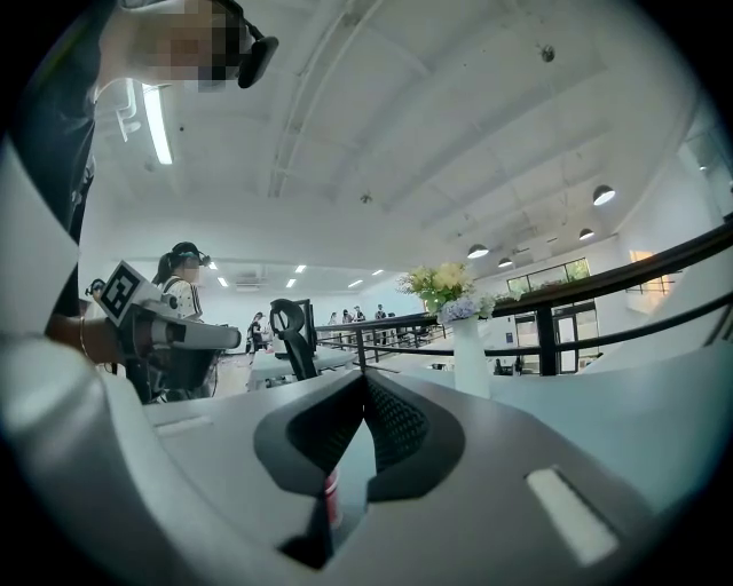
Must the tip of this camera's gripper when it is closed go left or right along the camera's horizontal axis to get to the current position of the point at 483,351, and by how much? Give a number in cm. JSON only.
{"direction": "right", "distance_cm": 31.6}

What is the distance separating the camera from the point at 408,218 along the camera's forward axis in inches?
177.99

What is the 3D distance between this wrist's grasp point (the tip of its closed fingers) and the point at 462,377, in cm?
43.4

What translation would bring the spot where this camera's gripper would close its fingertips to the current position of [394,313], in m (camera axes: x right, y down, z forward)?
(0.904, 0.781, 5.560)

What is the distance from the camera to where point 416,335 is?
4.41 meters

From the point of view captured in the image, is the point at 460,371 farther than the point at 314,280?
No

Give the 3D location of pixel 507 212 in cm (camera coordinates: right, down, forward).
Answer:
(398.7, -215.0, 390.3)

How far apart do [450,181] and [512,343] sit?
609.2cm

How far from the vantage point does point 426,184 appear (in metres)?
3.32

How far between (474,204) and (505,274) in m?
3.09

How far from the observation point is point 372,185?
3.25m

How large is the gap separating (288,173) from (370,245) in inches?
88.42

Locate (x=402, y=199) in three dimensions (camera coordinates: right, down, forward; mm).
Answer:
(820, -2065, 3762)

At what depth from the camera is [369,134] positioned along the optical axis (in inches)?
82.82

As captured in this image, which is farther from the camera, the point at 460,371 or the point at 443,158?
the point at 443,158

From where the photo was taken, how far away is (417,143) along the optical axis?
7.658ft

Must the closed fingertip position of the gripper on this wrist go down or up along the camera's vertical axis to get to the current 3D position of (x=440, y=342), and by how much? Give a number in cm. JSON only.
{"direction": "down", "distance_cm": 147.7}

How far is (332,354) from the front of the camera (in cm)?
146.4

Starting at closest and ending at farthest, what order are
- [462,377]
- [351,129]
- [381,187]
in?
[462,377] < [351,129] < [381,187]

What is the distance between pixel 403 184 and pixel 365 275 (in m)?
3.05

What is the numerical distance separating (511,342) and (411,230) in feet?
18.31

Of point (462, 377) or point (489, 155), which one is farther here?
point (489, 155)

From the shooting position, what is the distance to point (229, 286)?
485.8cm

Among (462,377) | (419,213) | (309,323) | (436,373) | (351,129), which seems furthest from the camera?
(419,213)

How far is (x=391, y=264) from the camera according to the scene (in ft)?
13.92

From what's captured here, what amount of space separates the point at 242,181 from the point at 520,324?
918.4 cm

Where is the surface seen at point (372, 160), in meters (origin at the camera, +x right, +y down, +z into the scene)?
(0.092, -2.207, 2.616)
